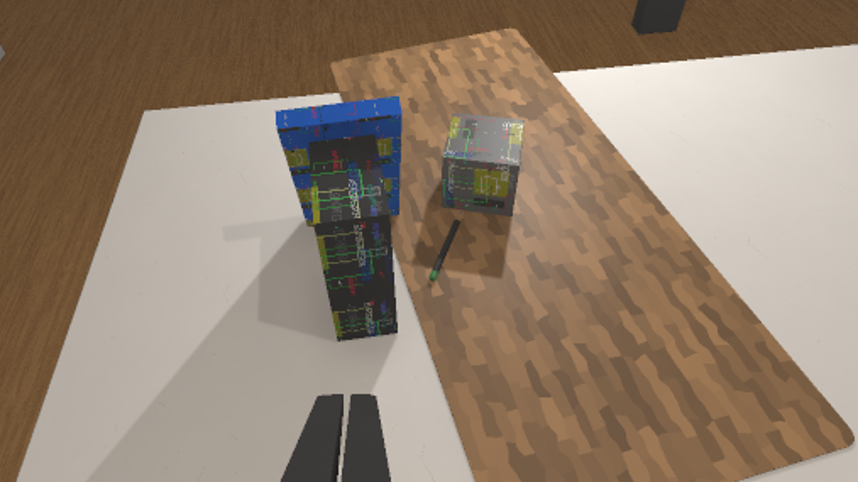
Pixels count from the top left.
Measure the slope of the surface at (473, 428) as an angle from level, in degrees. 0°
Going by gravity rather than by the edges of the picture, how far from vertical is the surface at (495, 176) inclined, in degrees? 0°
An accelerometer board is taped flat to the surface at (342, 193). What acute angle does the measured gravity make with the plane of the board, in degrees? 90°
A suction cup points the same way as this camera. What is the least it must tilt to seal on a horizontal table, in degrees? 40°
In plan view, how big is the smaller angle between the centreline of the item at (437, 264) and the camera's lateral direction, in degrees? 70°
